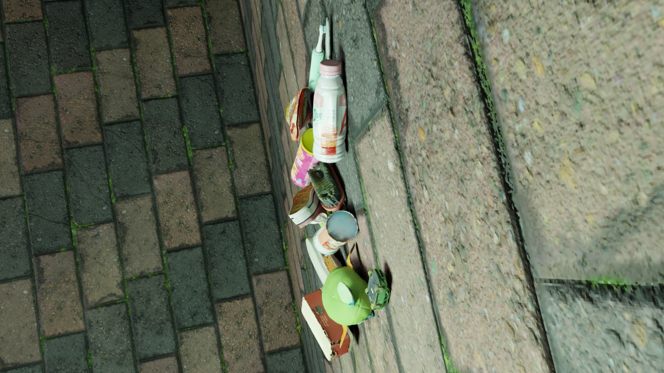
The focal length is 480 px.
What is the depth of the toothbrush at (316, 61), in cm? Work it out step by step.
Edges: (322, 25), (312, 90)
Real size across the line of sight: about 14.5 cm
Apparent size = sqrt((322 - 312)^2 + (90 - 25)^2) = 66 px
Depth = focal length * real size / apparent size = 480 * 14.5 / 66 = 105.5 cm
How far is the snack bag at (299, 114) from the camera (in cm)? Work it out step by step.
Edges: (301, 89), (298, 141)
Real size across the line of sight: about 12.9 cm
Apparent size = sqrt((301 - 298)^2 + (141 - 89)^2) = 52 px
Depth = focal length * real size / apparent size = 480 * 12.9 / 52 = 119.1 cm
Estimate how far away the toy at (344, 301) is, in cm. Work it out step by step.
Edges: (354, 244), (340, 346)
Real size across the line of sight: about 22.5 cm
Apparent size = sqrt((354 - 340)^2 + (346 - 244)^2) = 103 px
Depth = focal length * real size / apparent size = 480 * 22.5 / 103 = 104.9 cm
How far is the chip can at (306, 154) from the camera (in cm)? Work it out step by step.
Edges: (312, 128), (296, 185)
Real size across the line of sight: about 14.9 cm
Apparent size = sqrt((312 - 296)^2 + (185 - 128)^2) = 59 px
Depth = focal length * real size / apparent size = 480 * 14.9 / 59 = 121.2 cm
